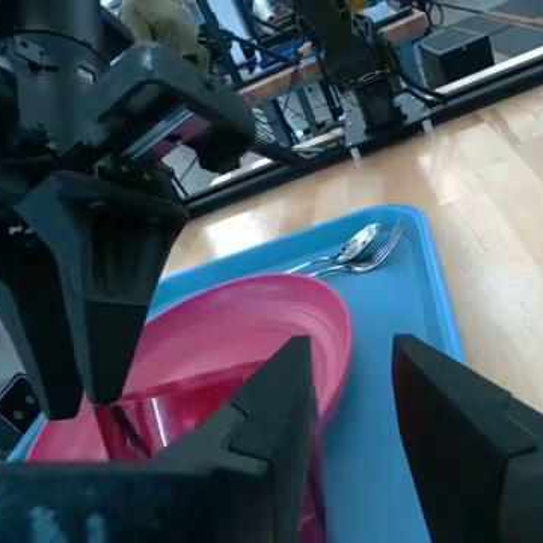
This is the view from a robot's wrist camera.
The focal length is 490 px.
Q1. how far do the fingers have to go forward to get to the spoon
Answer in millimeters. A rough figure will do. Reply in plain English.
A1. For the fingertips to be even with the spoon, the arm must advance 352 millimeters.

